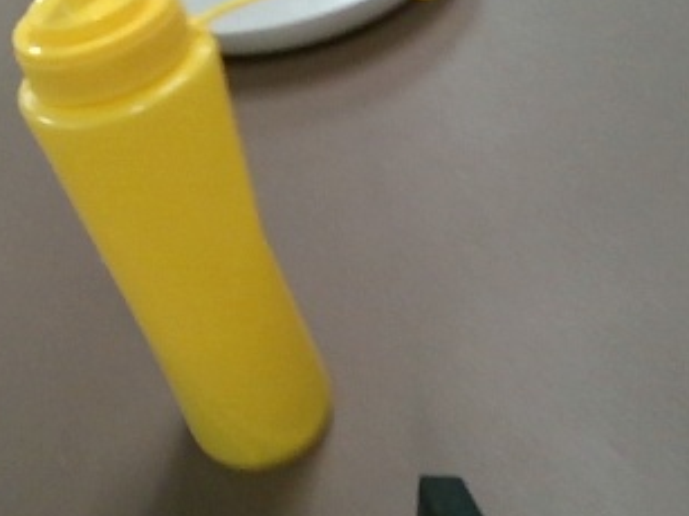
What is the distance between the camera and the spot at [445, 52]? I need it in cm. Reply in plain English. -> The distance from the camera to the spot at [445, 52] is 40.1 cm.
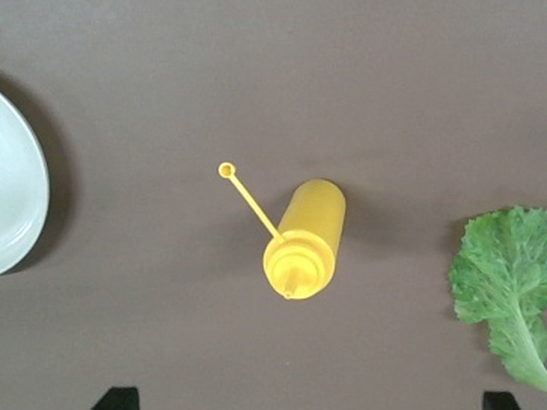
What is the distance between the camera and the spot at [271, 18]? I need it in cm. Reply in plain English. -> The distance from the camera to the spot at [271, 18] is 47.4 cm.
